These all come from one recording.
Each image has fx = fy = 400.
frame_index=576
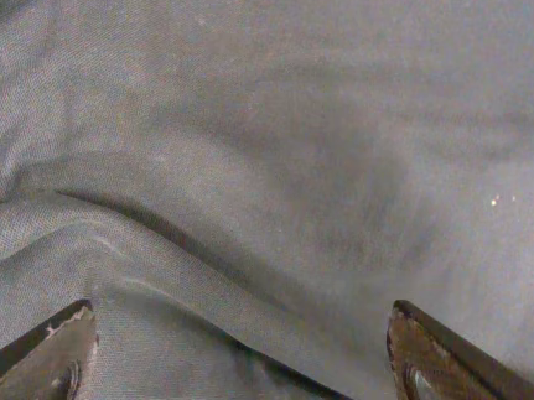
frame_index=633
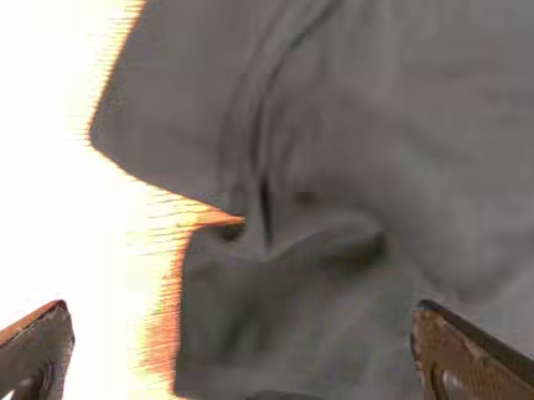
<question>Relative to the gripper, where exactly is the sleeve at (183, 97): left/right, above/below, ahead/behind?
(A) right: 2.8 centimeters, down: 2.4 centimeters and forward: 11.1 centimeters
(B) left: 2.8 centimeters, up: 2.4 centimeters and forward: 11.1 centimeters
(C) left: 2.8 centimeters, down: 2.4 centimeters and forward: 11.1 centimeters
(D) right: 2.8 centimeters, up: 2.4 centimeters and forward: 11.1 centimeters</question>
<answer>B</answer>
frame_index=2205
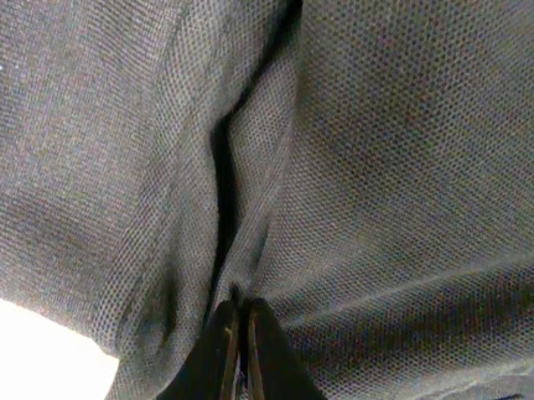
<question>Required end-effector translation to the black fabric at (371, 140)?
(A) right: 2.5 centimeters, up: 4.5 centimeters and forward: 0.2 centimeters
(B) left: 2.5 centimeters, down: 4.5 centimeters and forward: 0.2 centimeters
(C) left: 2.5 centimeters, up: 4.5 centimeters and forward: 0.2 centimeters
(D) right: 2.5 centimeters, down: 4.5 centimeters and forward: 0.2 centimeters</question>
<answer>A</answer>
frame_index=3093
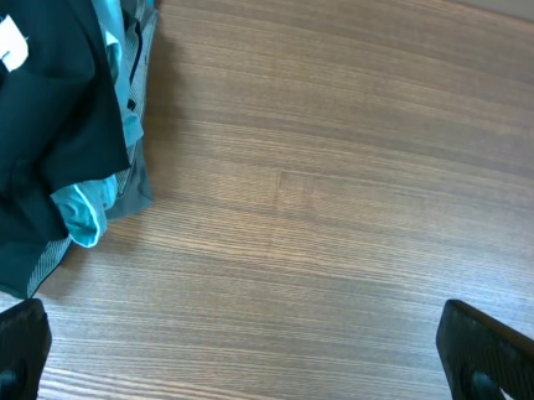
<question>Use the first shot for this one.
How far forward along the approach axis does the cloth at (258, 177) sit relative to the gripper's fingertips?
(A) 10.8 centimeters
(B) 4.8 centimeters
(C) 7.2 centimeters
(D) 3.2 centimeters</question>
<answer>A</answer>
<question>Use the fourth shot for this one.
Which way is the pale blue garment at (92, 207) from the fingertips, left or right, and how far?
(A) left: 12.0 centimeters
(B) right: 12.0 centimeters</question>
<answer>A</answer>
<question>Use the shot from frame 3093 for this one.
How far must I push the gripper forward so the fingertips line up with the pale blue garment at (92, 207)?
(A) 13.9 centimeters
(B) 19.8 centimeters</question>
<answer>B</answer>
